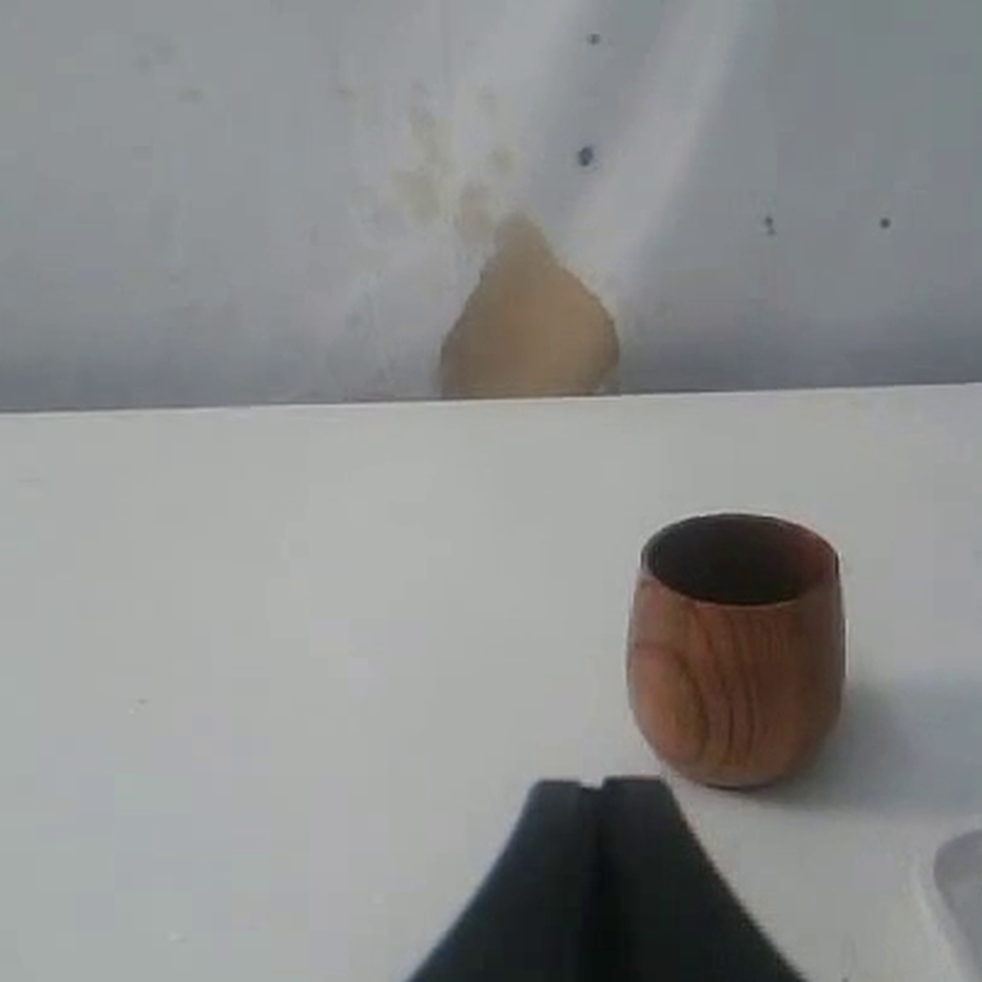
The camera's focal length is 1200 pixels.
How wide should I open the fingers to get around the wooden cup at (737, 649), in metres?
About 0.070 meters
